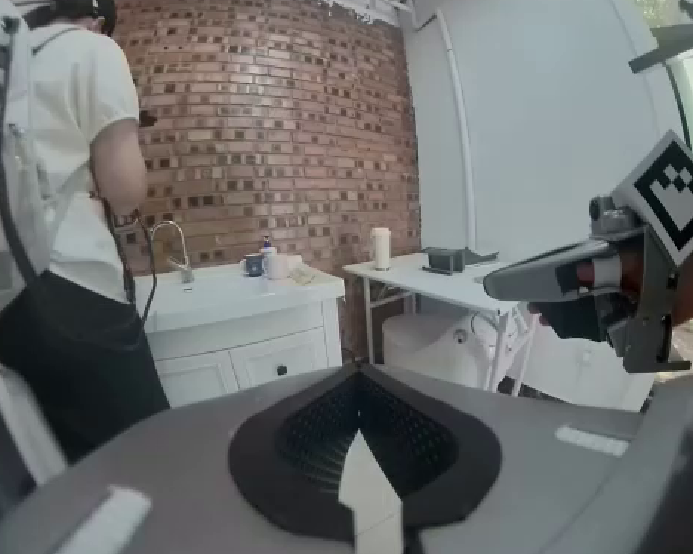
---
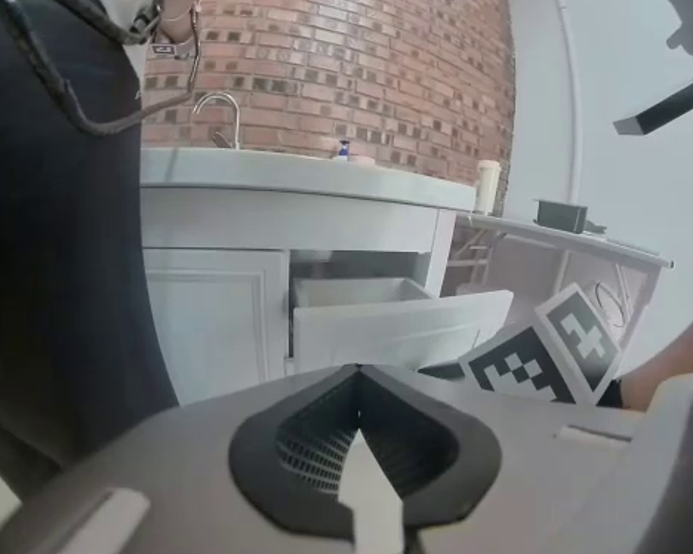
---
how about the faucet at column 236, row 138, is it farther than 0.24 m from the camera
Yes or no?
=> yes
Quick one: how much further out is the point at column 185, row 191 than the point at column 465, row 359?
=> around 0.123 m
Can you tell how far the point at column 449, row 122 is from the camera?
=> around 0.820 m
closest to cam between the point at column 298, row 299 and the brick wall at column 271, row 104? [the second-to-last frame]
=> the point at column 298, row 299
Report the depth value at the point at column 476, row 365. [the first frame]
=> around 0.685 m
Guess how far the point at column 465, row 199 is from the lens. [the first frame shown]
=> around 1.133 m
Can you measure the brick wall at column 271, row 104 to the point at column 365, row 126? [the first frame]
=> around 0.547 m
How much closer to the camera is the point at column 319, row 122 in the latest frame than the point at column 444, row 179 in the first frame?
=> 0.557 m
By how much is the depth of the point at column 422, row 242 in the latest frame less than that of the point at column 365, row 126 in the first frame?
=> 0.727 m
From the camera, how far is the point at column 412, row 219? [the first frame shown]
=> around 1.437 m
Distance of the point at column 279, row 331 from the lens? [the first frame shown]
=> around 0.633 m
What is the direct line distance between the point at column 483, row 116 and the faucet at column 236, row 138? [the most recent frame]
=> around 1.154 m
